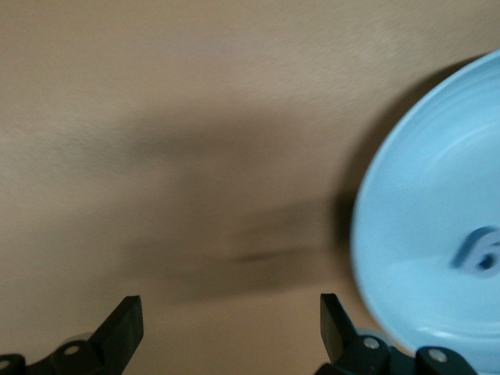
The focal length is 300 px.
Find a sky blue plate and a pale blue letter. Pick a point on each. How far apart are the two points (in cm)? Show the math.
Sky blue plate: at (422, 235), depth ≈ 18.8 cm
Pale blue letter: at (478, 253), depth ≈ 18.3 cm
Gap across the image ≈ 3.4 cm
Depth gap = 18.8 - 18.3 = 0.5 cm
Distance = √(gap across the image² + depth gap²) = √(3.4² + 0.5²) = 3.4 cm
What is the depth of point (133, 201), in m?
0.198
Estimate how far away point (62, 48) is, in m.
0.176
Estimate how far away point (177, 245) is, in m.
0.205
